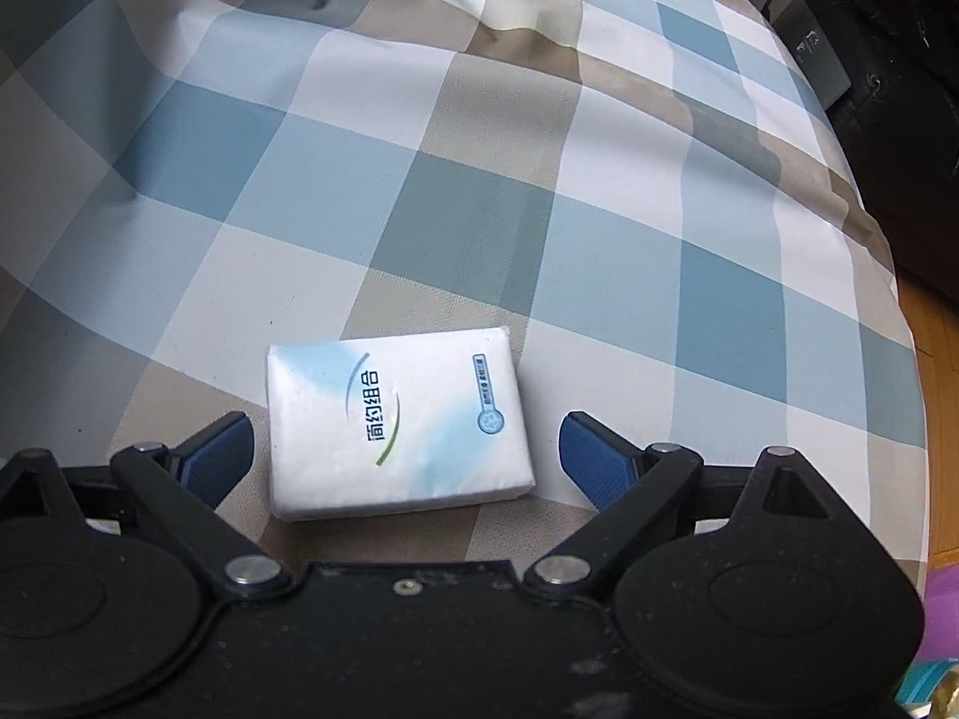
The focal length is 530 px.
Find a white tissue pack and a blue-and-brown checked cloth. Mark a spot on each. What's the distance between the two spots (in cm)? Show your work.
White tissue pack: pixel (410, 422), depth: about 14.3 cm
Blue-and-brown checked cloth: pixel (163, 112), depth: about 21.0 cm
Gap in the image plane: about 16.1 cm
Depth gap = 21.0 - 14.3 = 6.7 cm
Distance = sqrt(gap in the image plane^2 + depth gap^2) = sqrt(16.1^2 + 6.7^2) = 17.4 cm
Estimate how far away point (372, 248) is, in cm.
19.8
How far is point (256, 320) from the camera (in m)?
0.182
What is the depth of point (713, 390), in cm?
18.1
